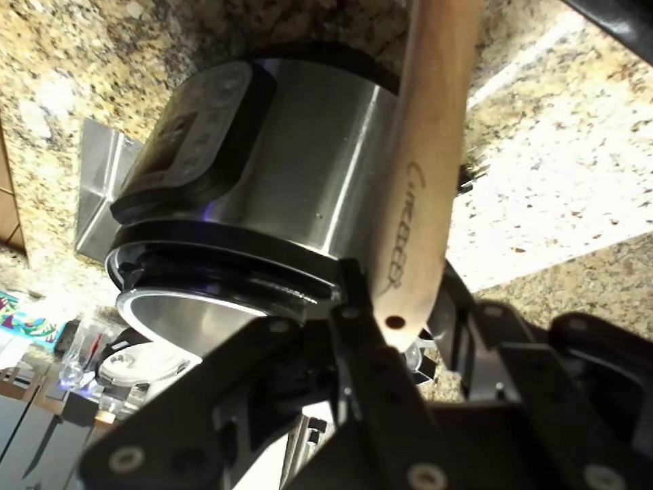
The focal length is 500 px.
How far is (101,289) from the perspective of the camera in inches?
42.68

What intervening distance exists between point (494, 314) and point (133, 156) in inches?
21.46

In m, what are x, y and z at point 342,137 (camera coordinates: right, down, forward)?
(0.010, -0.067, 0.313)

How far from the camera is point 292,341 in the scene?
0.115 m

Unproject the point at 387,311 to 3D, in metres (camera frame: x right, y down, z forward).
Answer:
(0.018, 0.020, 0.148)

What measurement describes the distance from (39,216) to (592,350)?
0.879 meters

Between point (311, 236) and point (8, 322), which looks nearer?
point (311, 236)

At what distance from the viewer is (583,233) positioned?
48.9 centimetres

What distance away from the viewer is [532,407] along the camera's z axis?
0.288ft

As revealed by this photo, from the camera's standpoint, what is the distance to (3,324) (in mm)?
1330

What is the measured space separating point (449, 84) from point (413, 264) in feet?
0.178

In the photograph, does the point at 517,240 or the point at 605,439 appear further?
the point at 517,240

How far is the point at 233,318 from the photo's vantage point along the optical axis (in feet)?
1.354

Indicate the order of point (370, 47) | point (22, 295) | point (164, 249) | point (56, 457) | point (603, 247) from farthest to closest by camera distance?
point (56, 457) > point (22, 295) > point (603, 247) > point (370, 47) > point (164, 249)

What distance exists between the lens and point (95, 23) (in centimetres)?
41.1

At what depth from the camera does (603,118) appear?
0.370 m

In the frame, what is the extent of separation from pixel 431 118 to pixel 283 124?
0.175 meters

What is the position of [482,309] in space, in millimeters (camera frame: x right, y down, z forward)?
(40, 17, 130)

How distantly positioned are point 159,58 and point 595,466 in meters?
0.444

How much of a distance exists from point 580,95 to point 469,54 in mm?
251

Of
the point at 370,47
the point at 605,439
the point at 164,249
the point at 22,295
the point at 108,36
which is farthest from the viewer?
the point at 22,295

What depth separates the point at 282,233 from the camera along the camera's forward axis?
0.274 metres

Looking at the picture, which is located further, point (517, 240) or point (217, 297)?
point (517, 240)
